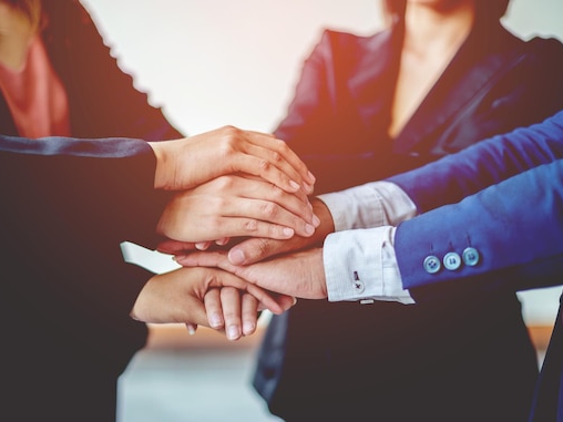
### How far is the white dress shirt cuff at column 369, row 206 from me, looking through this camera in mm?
approx. 729mm

